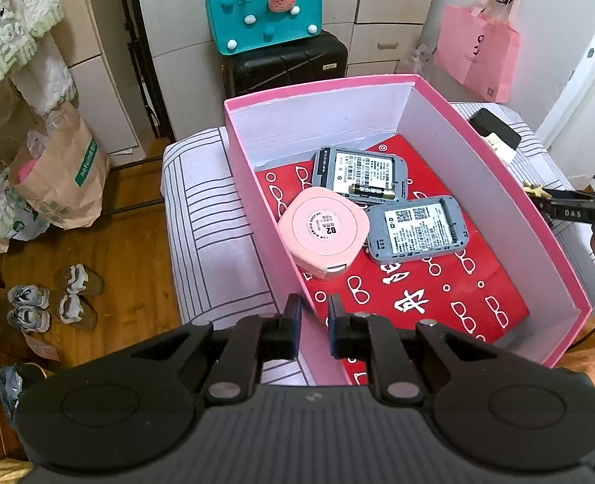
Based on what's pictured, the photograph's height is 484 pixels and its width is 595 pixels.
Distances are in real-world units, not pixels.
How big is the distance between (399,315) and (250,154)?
205 millimetres

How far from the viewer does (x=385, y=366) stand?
6.9 centimetres

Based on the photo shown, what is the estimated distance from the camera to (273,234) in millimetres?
183

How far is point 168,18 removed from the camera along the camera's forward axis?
64.6cm

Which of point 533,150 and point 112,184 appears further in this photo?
point 112,184

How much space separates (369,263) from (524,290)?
0.528ft

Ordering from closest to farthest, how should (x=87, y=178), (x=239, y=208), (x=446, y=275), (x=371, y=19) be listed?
(x=446, y=275) → (x=239, y=208) → (x=87, y=178) → (x=371, y=19)

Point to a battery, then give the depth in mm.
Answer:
[371, 191], 293 mm

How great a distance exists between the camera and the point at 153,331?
0.869m

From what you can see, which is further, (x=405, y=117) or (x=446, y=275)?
(x=405, y=117)

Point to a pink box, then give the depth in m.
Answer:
(508, 175), 0.222 m

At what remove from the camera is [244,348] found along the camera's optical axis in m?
0.079

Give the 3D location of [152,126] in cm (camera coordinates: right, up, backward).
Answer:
(-66.2, 51.1, -120.5)

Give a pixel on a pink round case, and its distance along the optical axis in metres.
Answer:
[324,232], 0.261 metres

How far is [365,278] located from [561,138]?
3.326 feet

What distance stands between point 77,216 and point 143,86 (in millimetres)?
593

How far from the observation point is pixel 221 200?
31.3cm

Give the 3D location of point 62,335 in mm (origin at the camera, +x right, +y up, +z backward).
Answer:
(-851, -347, -829)

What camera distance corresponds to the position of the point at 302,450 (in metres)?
0.045

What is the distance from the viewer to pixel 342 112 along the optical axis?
28.8 cm
